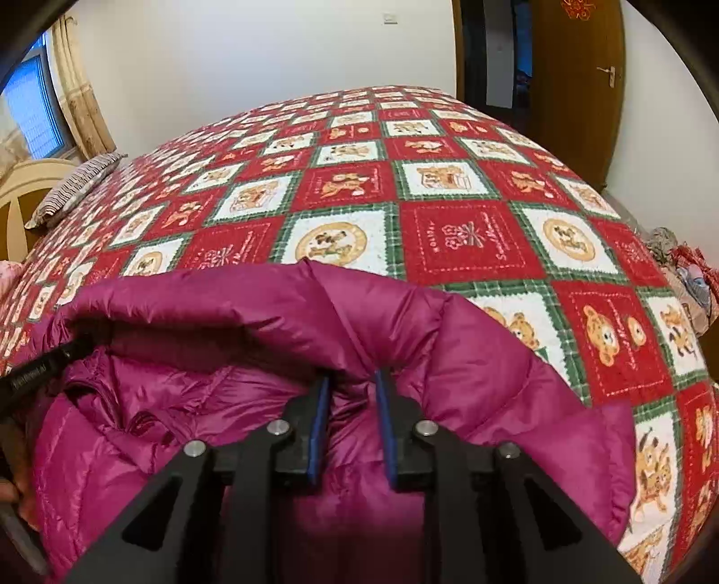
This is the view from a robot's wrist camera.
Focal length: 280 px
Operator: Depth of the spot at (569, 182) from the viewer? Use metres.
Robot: 0.242 m
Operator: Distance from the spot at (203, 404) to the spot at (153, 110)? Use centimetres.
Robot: 200.8 cm
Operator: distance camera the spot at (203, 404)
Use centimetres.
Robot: 13.0 cm
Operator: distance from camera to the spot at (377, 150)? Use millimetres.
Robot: 309 mm
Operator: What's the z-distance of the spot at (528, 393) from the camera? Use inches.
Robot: 3.8 in
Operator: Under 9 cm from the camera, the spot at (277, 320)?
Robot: No
